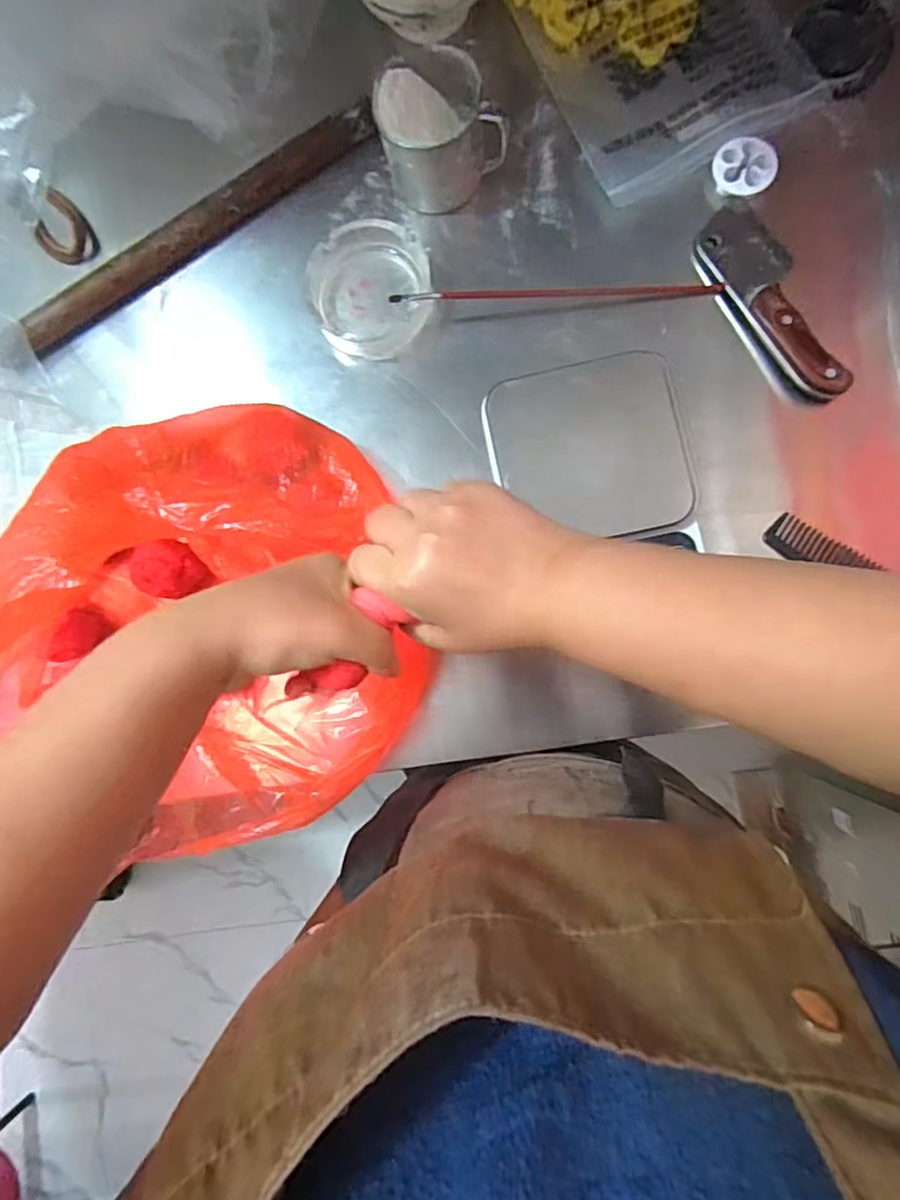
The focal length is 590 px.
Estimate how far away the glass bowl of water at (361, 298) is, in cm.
50.5
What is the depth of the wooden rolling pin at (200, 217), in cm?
52.8
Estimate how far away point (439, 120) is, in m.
0.449
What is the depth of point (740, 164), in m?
0.480
